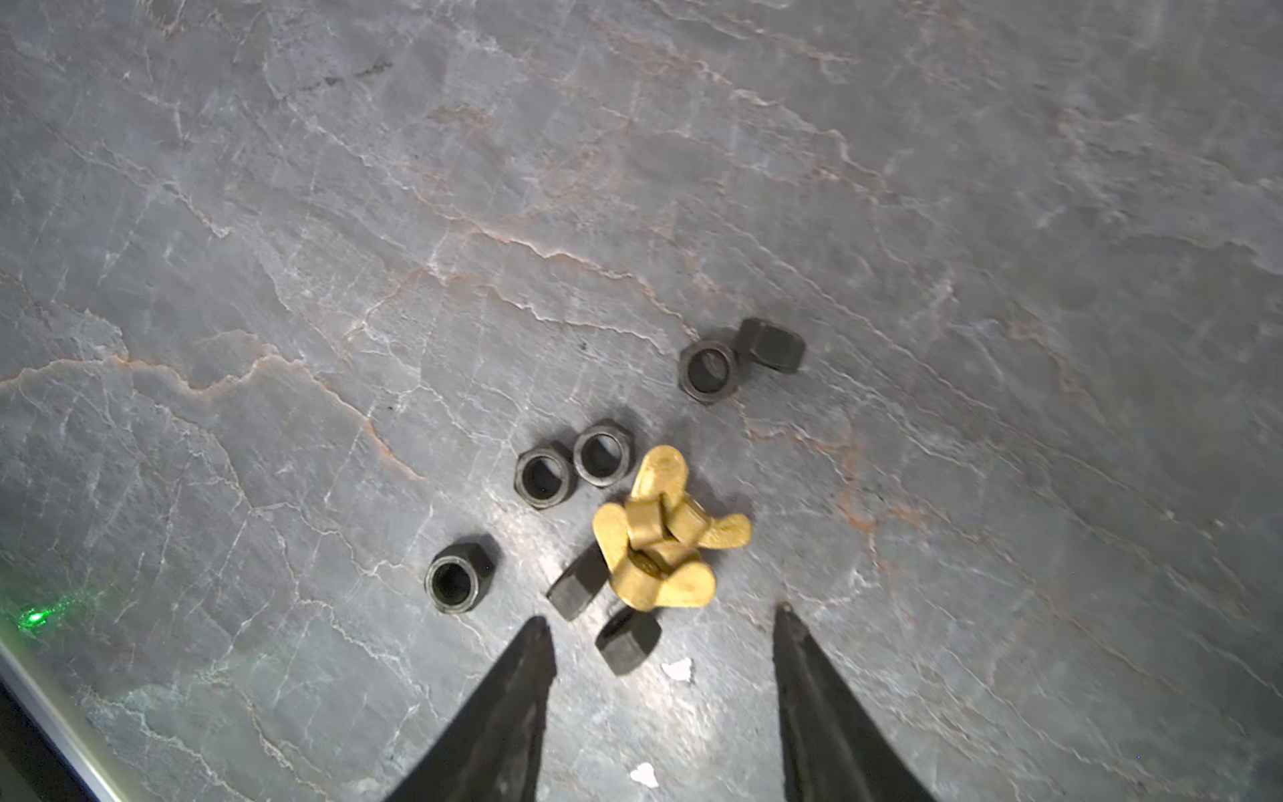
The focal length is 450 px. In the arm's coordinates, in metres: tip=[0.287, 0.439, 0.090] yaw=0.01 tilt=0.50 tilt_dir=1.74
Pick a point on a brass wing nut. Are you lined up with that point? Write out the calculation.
Brass wing nut: pixel (652, 532)
Spot straight below the gripper: (680, 550)
Offset right in the image ≈ -0.010 m
Offset up in the image ≈ 0.007 m
Image right, in the arm's axes = (cos(yaw), sin(yaw)) = (cos(0.01), sin(0.01)) = (1.000, 0.010)
Image up, in the arm's axes = (-sin(yaw), cos(yaw)) = (-0.010, 1.000)
Move = offset right × image right + offset up × image up = -0.010 × (1.000, 0.010) + 0.007 × (-0.010, 1.000) = (-0.010, 0.007) m
Goal = tip + move = (0.287, 0.439) + (-0.010, 0.007) = (0.277, 0.446) m
Length of the move = √((-0.010)² + 0.007²) = 0.012 m
Lined up (within 0.02 m)? 0.012 < 0.02, so yes
